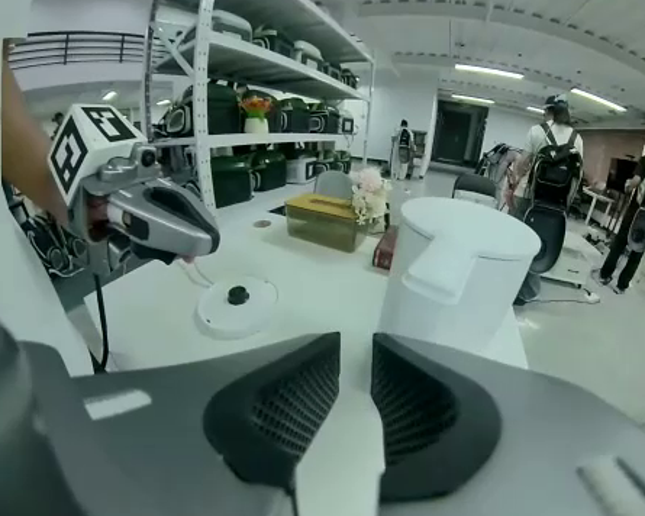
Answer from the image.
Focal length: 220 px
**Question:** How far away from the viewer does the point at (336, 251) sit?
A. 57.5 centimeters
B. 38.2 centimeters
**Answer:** A

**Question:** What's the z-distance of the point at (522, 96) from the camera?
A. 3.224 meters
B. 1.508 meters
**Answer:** A

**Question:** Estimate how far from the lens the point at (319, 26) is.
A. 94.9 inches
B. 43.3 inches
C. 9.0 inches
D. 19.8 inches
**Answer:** B

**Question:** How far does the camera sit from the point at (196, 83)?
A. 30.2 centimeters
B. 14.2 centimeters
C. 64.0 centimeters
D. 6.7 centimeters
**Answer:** C

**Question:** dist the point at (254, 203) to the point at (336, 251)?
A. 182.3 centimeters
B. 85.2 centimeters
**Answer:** B

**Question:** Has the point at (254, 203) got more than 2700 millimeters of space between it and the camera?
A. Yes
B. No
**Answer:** B

